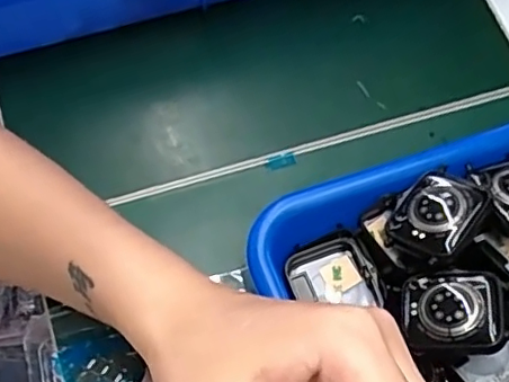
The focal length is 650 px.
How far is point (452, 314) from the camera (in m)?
0.27
